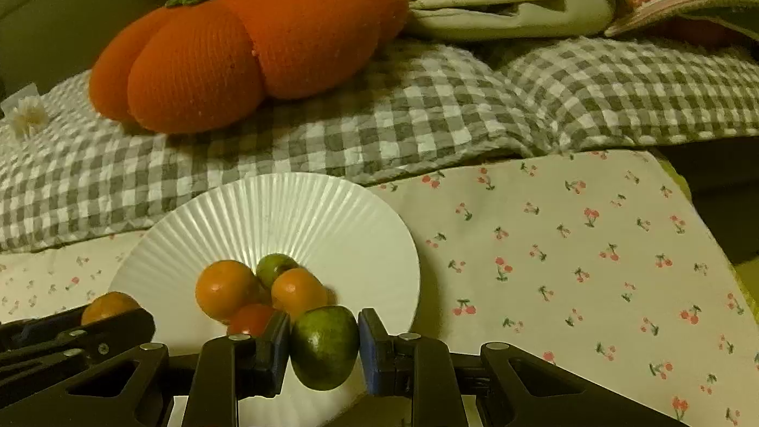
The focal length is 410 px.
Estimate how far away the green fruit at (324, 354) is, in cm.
13.3
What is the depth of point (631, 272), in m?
0.216
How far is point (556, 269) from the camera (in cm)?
24.0
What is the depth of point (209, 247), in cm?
29.7
